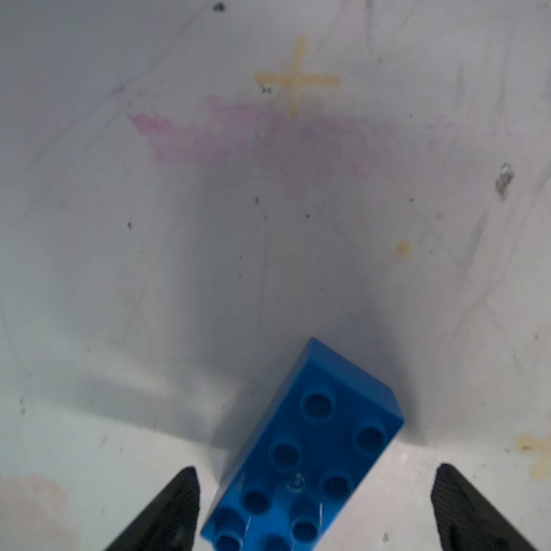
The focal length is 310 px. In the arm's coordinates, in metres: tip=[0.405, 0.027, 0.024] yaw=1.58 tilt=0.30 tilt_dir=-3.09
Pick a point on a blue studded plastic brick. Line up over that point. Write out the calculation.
Blue studded plastic brick: at (305, 458)
Going straight down, the gripper lands at: (316, 469)
Gap right in the image ≈ -0.004 m
Gap up in the image ≈ 0.007 m
Image right, in the arm's axes = (cos(yaw), sin(yaw)) = (cos(1.58), sin(1.58)) = (-0.009, 1.000)
Image up, in the arm's axes = (-sin(yaw), cos(yaw)) = (-1.000, -0.009)
Move = gap right * image right + gap up * image up = -0.004 * (-0.009, 1.000) + 0.007 * (-1.000, -0.009) = (-0.007, -0.004) m
New position = tip + move = (0.405, 0.027) + (-0.007, -0.004) = (0.398, 0.023) m
Distance to move = sqrt((-0.007)^2 + (-0.004)^2) = 0.008 m
Lined up already (within 0.02 m)? 0.008 < 0.02, so yes
